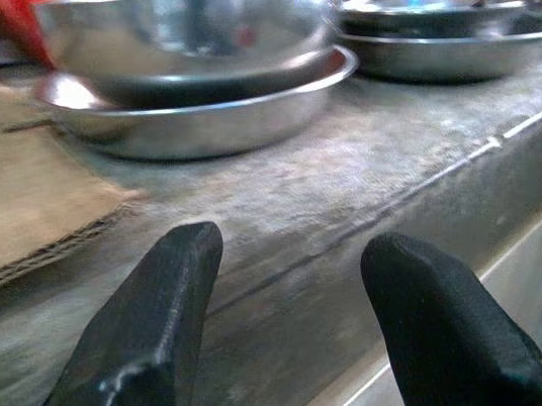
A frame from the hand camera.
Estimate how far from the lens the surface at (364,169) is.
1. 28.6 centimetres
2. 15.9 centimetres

2.

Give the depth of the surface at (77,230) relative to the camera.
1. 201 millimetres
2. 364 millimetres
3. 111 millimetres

3.

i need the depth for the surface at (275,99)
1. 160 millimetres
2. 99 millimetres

1.

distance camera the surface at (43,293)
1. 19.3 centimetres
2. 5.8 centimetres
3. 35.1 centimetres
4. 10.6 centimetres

4.

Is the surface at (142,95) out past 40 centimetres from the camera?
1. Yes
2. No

2.

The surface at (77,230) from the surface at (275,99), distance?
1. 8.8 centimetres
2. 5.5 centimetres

1.

